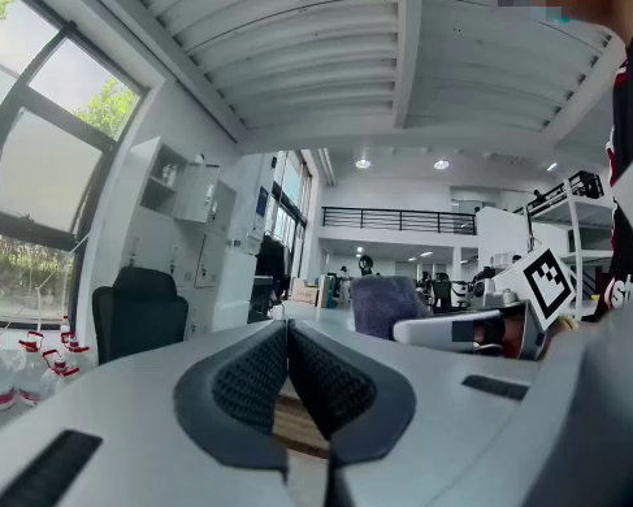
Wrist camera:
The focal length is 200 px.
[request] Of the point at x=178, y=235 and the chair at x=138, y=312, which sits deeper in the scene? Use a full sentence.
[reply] Of the two, the point at x=178, y=235 and the chair at x=138, y=312, the farther is the point at x=178, y=235.
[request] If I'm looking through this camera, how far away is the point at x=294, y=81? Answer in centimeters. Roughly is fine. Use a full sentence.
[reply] The depth of the point at x=294, y=81 is 151 cm.
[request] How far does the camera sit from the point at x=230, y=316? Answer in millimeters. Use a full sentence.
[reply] Along the camera's viewing axis, the point at x=230, y=316 is 1812 mm out.
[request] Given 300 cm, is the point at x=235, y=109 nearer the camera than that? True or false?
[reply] True
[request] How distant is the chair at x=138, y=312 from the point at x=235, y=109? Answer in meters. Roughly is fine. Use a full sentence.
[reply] The Euclidean distance from the point at x=235, y=109 to the chair at x=138, y=312 measures 2.38 m.
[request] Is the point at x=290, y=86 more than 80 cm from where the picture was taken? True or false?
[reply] True
